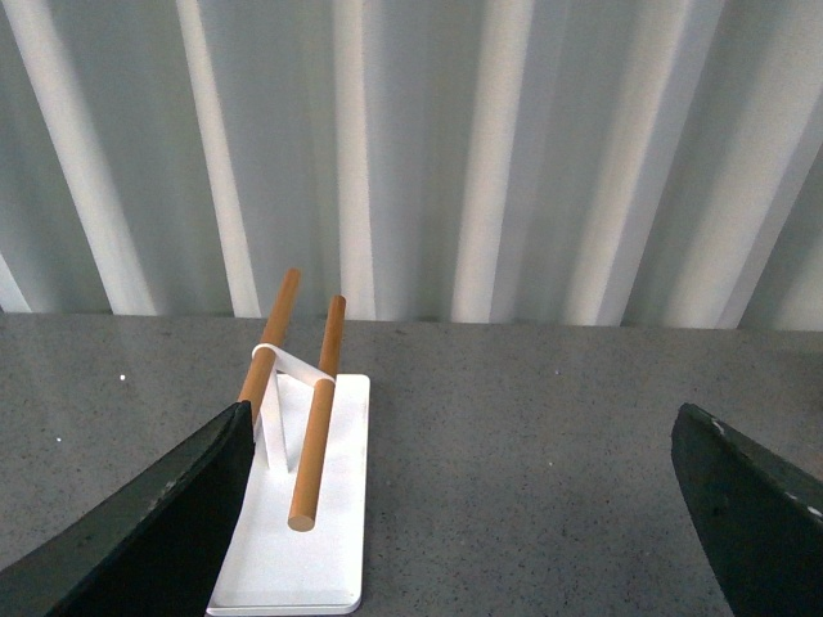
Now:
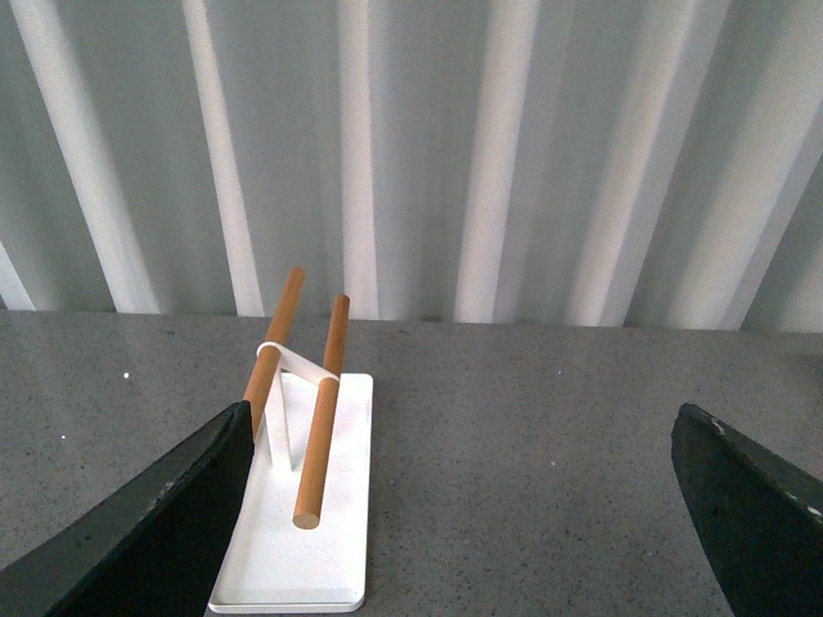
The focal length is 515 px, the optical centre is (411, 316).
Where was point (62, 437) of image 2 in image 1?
[58, 440]
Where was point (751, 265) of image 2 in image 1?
[748, 263]
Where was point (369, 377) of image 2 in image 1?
[366, 378]
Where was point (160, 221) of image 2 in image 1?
[156, 223]
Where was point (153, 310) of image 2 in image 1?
[150, 312]
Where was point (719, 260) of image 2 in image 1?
[716, 259]
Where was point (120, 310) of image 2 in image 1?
[116, 312]
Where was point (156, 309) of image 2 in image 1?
[152, 310]
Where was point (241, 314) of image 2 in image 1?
[237, 315]
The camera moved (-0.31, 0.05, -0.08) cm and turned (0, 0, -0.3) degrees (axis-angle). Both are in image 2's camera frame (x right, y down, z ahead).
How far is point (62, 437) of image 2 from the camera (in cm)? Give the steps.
In image 1: (58, 440)
Lens distortion: small
Corrected for the turn = (58, 440) rotated by (0, 0, 0.3) degrees = (57, 438)
Shift in x = 57 - 62 = -5 px, too small to triangulate
Estimated depth ≈ 46.6 cm
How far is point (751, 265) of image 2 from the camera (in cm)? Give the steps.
In image 1: (748, 263)
Lens distortion: small
Corrected for the turn = (748, 263) rotated by (0, 0, 0.3) degrees = (748, 265)
Shift in x = 748 - 751 = -3 px, too small to triangulate
Estimated depth ≈ 60.5 cm
